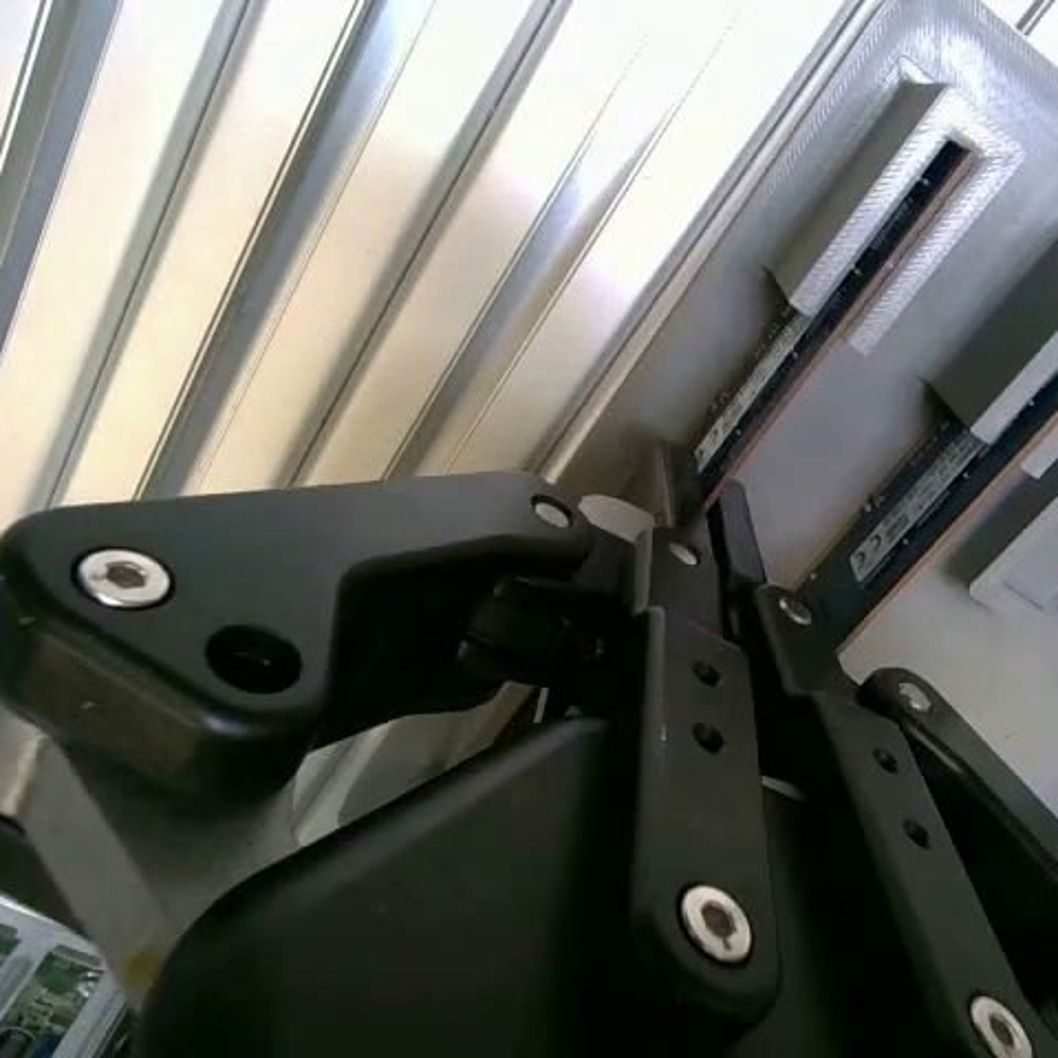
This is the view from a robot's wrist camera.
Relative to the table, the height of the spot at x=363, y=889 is 11.4 centimetres.
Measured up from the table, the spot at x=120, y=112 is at 0.0 centimetres.
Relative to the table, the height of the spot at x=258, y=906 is 11.8 centimetres.
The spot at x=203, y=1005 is 12.5 centimetres above the table.
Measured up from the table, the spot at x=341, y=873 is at 11.4 centimetres.
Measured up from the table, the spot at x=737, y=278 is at 0.0 centimetres.
